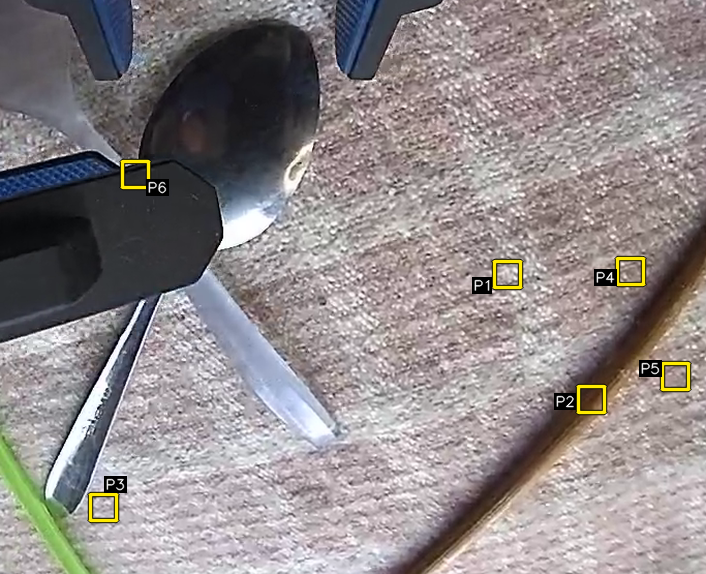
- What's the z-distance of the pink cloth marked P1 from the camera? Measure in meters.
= 0.141
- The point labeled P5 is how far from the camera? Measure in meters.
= 0.148
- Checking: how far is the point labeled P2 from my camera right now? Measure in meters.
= 0.147
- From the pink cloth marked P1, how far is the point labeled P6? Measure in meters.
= 0.088
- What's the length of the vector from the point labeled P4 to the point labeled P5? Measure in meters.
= 0.034
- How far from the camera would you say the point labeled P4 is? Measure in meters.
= 0.138
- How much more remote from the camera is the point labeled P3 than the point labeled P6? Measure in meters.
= 0.095
